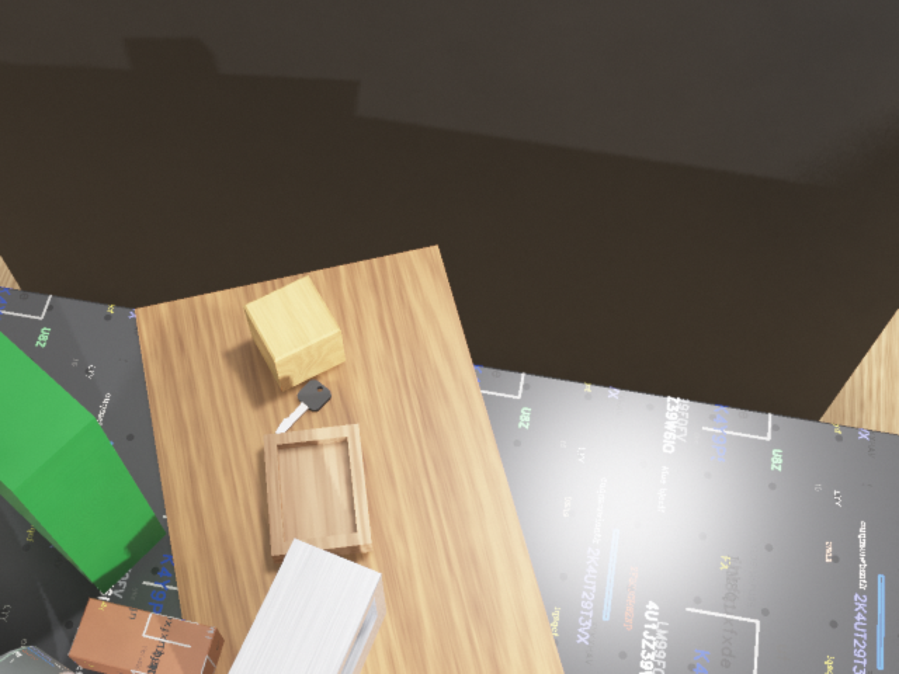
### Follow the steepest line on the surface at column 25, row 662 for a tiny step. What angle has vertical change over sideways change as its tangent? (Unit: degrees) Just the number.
51

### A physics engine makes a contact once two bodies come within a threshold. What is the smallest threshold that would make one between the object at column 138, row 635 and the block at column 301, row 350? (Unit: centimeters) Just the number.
16

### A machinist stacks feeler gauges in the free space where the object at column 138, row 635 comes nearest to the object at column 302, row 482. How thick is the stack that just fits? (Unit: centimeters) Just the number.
5

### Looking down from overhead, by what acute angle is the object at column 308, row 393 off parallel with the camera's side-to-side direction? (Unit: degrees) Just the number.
50

